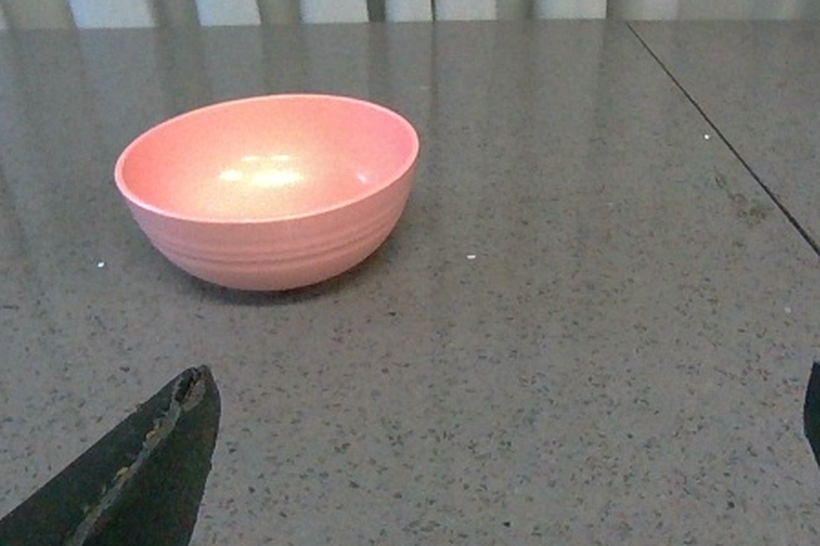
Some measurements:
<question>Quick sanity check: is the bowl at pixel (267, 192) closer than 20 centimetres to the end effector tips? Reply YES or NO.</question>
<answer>NO</answer>
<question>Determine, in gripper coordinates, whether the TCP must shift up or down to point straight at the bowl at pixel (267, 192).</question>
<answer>down</answer>
